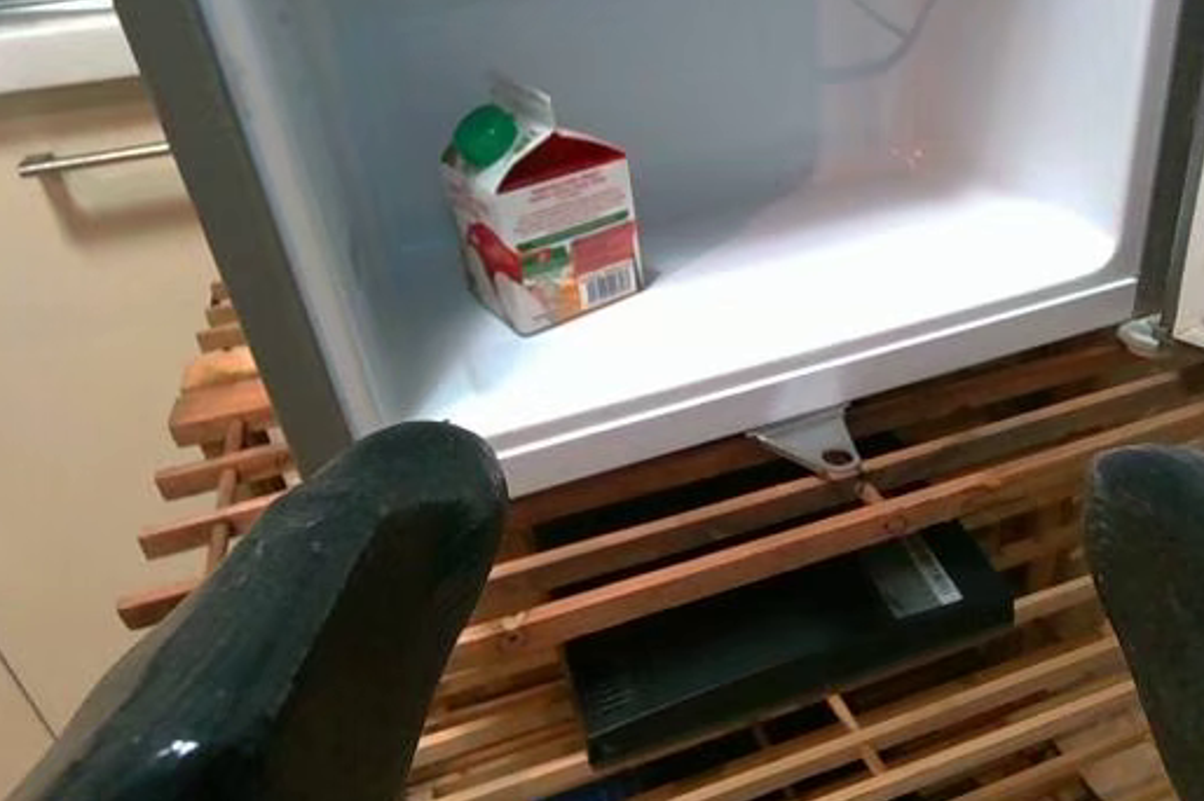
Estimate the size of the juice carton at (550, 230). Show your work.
Actual size ≈ 10.8 cm
Edge pixels: (515, 85), (571, 317)
Size in pixels = √((571 - 515)² + (317 - 85)²) = 239 px
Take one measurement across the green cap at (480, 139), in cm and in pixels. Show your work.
Actual size ≈ 2.8 cm
Edge pixels: (462, 158), (507, 113)
Size in pixels = √((507 - 462)² + (158 - 113)²) = 64 px
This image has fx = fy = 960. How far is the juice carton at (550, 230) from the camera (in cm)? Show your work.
Depth = focal length · actual size / size in pixels = 960 · 10.8 / 239 = 43.4 cm
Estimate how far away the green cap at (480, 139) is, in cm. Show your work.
Depth = focal length · actual size / size in pixels = 960 · 2.8 / 64 = 42.0 cm
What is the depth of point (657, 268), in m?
0.500
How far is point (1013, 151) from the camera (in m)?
0.508
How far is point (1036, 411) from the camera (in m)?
0.437
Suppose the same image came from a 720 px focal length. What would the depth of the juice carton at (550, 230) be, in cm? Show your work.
Depth = focal length · actual size / size in pixels = 720 · 10.8 / 239 = 32.5 cm
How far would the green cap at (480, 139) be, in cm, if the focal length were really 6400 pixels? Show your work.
Depth = focal length · actual size / size in pixels = 6400 · 2.8 / 64 = 280.0 cm
